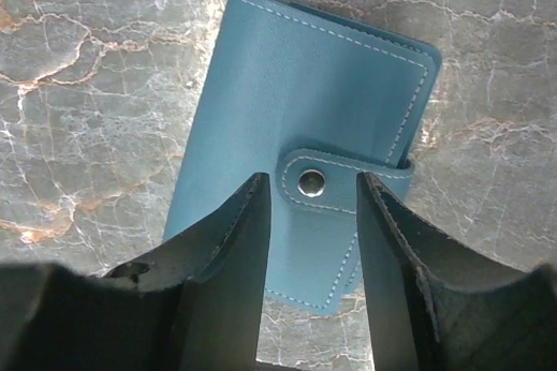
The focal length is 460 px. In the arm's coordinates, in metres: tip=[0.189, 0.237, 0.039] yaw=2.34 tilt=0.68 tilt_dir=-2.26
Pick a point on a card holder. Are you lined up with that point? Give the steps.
Card holder: pixel (316, 101)
Where the gripper would land if lowered straight down: (317, 172)
Offset right in the image: about 0.000 m
Offset up in the image: about 0.024 m
Image right, in the arm's axes = (cos(yaw), sin(yaw)) = (cos(2.34), sin(2.34)) = (-0.696, 0.718)
Image up, in the arm's axes = (-sin(yaw), cos(yaw)) = (-0.718, -0.696)
Move = offset right * image right + offset up * image up = 0.000 * (-0.696, 0.718) + 0.024 * (-0.718, -0.696) = (-0.017, -0.017) m
New position = tip + move = (0.189, 0.237) + (-0.017, -0.017) = (0.172, 0.220) m
Distance to move = sqrt((-0.017)^2 + (-0.017)^2) = 0.024 m
Lined up (within 0.02 m)? 0.024 >= 0.02, so no
